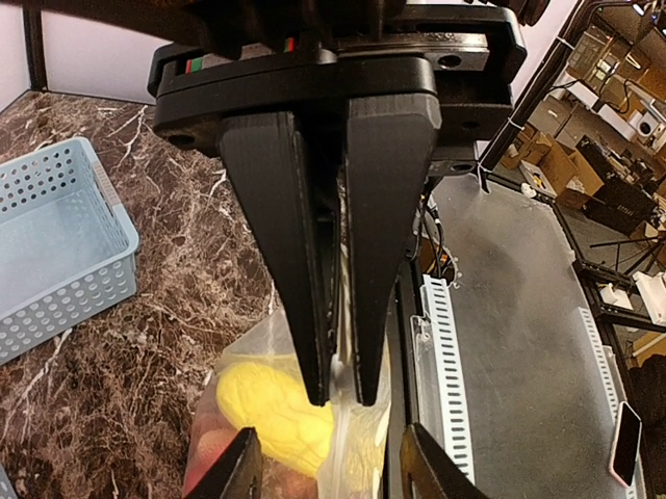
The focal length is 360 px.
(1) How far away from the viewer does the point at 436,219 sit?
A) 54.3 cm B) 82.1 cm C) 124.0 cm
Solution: A
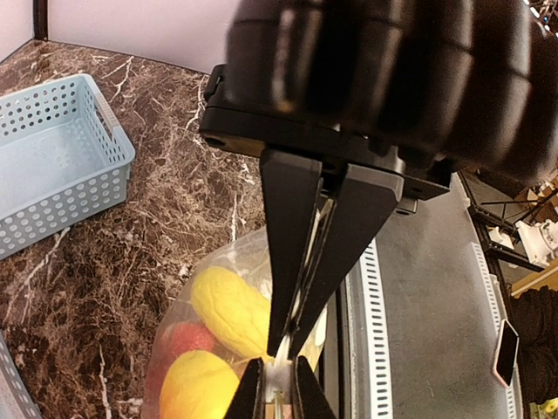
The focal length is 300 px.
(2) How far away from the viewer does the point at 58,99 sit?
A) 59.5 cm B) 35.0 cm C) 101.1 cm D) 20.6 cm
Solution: B
